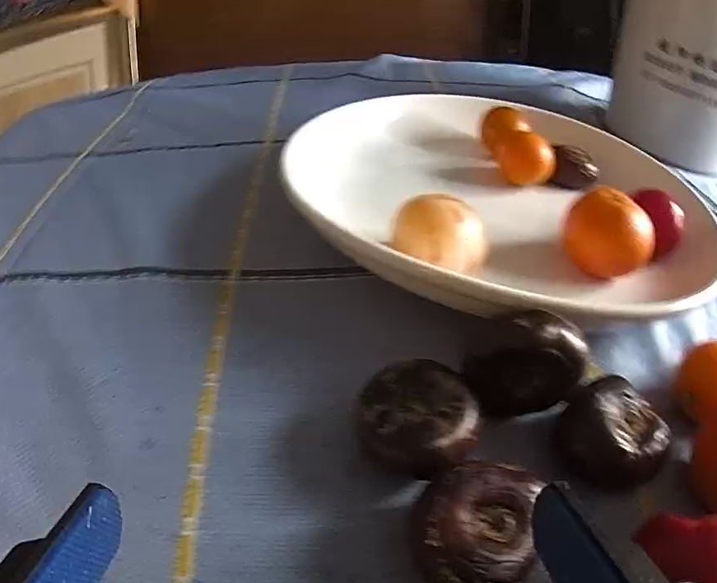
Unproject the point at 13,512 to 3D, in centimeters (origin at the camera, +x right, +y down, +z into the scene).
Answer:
(-12.3, 7.6, 13.7)

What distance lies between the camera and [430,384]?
0.16 metres

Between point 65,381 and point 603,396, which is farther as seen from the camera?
point 65,381

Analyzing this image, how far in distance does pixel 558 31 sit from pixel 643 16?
0.76 m

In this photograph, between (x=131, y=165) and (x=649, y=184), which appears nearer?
(x=649, y=184)

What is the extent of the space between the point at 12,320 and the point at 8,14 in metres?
1.24

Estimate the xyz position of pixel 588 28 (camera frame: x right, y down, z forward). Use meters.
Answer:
(0.541, -0.628, 0.987)

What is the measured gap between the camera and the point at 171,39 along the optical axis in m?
0.98

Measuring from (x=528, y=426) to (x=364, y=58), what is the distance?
1.07 m

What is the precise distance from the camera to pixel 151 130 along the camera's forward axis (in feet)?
1.31

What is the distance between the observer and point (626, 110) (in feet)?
1.38

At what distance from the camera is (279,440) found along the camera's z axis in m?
0.17

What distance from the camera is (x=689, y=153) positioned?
0.39 metres

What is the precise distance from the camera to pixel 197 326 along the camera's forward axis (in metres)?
0.21

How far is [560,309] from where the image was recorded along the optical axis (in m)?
0.17

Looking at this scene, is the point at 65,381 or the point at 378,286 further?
the point at 378,286

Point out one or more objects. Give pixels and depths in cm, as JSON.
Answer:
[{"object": "white plate", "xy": [349, 170], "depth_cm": 30.2}, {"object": "tall white thermos jug", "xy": [686, 77], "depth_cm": 35.2}, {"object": "red fruit", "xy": [663, 217], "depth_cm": 23.8}, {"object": "tan fruit", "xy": [441, 230], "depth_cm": 20.9}]

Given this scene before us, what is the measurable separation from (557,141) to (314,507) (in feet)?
1.04
